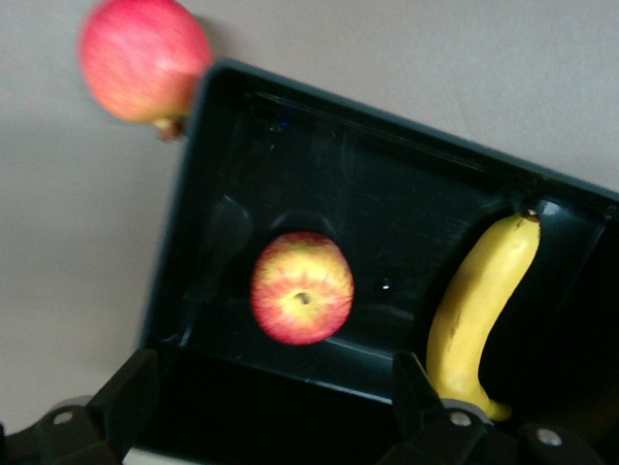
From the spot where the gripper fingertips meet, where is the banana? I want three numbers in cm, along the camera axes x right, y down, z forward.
[15.2, -3.2, 12.1]
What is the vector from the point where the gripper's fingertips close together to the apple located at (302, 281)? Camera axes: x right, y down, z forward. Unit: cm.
[1.2, -2.4, 8.9]
